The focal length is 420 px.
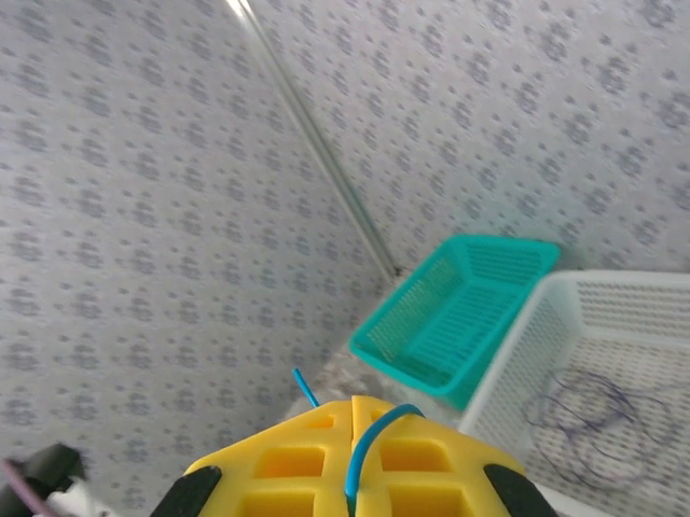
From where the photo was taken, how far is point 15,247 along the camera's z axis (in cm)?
64.4

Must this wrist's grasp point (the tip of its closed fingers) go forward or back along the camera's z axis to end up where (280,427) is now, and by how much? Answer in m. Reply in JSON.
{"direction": "back", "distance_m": 0.017}

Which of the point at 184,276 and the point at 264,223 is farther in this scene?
the point at 264,223

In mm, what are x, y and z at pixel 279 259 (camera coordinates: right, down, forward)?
(-149, 0, 945)

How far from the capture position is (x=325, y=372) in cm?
93.9

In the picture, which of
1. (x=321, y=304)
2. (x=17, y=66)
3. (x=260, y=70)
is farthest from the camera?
(x=321, y=304)

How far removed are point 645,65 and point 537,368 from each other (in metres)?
0.428

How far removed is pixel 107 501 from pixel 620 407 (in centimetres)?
84.2

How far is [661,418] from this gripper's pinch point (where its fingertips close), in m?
0.606

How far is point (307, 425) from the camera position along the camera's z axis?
7.7 cm

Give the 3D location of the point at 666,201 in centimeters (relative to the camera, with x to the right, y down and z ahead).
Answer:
(46.4, -8.3, 60.4)

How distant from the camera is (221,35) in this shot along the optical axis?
840 mm

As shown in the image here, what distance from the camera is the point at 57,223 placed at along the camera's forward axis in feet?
2.221

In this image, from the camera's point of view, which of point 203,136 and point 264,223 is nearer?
point 203,136

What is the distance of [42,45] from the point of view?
2.154 feet

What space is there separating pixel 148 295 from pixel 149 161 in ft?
0.808

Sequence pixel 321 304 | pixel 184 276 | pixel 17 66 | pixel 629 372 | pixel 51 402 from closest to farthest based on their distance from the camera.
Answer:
1. pixel 629 372
2. pixel 17 66
3. pixel 51 402
4. pixel 184 276
5. pixel 321 304

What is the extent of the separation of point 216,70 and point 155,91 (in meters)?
0.132

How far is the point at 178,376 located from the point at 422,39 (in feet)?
2.446

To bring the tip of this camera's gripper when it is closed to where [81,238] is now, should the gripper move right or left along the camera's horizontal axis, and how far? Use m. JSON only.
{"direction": "left", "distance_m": 0.445}

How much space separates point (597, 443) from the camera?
1.761 ft

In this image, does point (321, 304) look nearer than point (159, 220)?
No

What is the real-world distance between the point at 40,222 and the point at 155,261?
186 mm

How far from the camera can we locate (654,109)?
53.9 cm

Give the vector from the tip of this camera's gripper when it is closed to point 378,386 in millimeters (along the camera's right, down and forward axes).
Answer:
(62, 213, 728)

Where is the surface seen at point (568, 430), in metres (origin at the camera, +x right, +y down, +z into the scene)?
(0.303, 0.234, 0.568)

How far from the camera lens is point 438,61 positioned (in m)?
0.685
